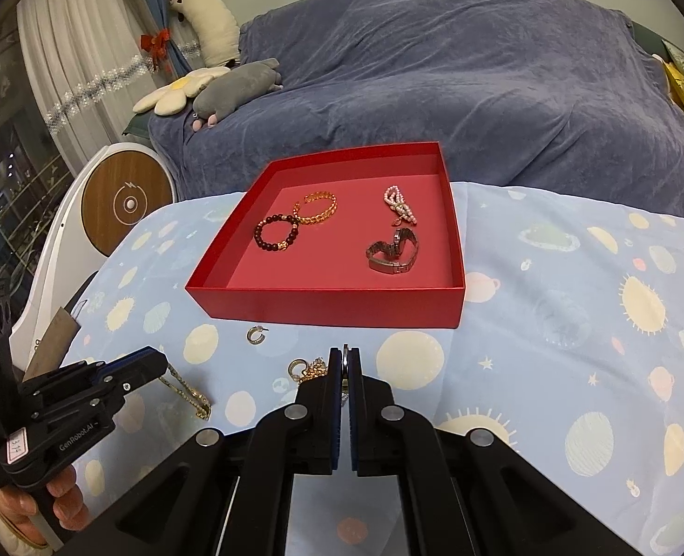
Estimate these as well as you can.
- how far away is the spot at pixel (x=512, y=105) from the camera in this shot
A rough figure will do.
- Roughly 55 centimetres
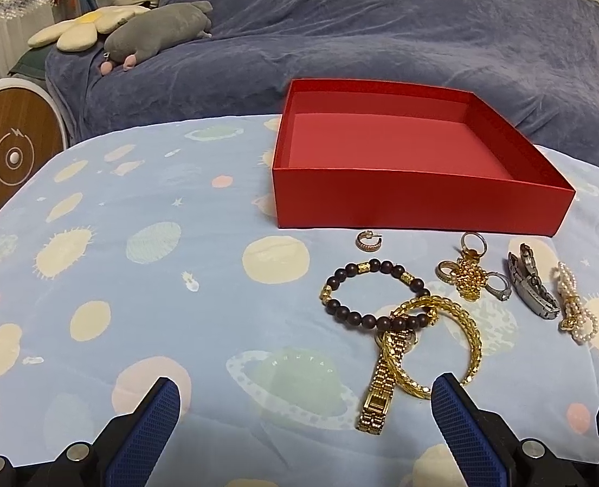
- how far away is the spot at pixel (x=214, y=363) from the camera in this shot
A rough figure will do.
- Roughly 17 centimetres
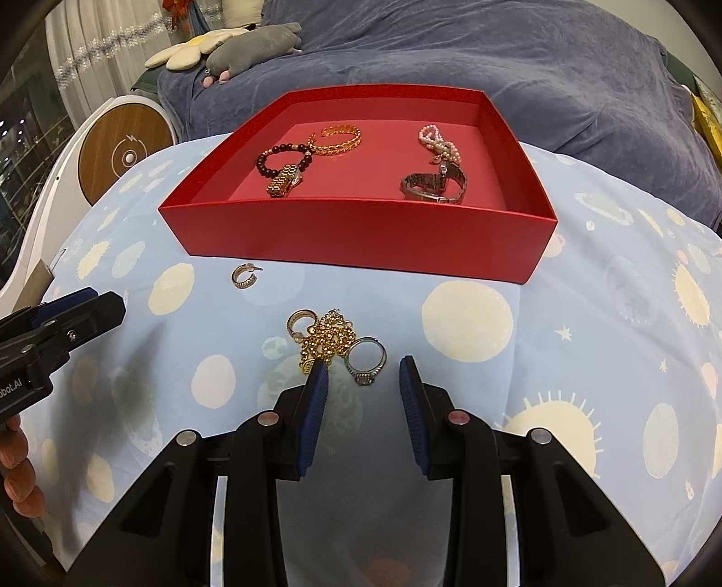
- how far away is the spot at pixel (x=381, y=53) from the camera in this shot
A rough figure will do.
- Roughly 68 centimetres
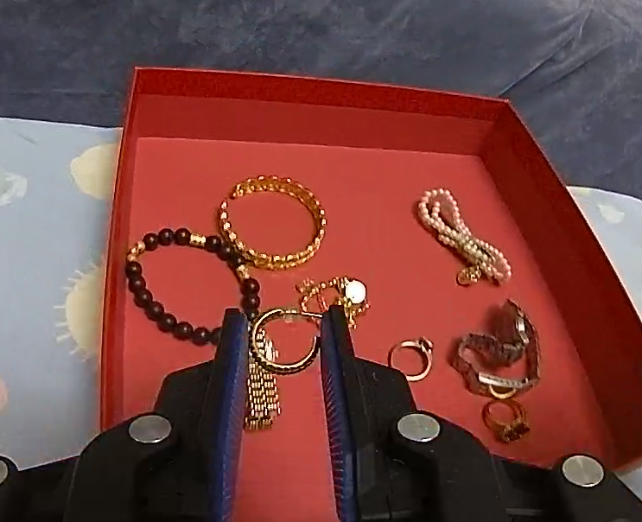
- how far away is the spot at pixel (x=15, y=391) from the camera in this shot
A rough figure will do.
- Roughly 19 centimetres
